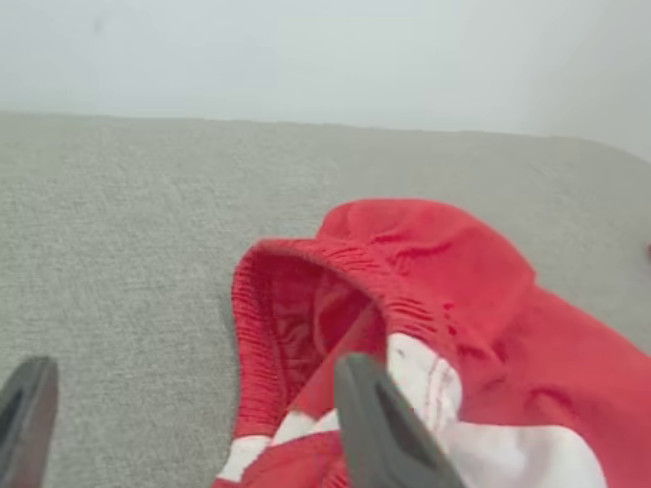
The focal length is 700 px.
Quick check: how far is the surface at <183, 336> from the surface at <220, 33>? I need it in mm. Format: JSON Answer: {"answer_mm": 388}
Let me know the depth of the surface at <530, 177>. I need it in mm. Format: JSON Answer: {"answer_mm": 510}
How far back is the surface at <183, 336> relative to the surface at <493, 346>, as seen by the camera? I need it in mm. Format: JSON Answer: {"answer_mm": 38}
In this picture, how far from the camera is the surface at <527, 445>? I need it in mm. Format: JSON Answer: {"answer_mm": 200}
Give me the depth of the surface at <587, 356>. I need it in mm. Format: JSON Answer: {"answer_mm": 231}
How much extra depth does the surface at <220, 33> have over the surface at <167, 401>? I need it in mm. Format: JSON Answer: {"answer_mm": 357}
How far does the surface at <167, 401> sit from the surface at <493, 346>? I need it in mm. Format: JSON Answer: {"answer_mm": 104}
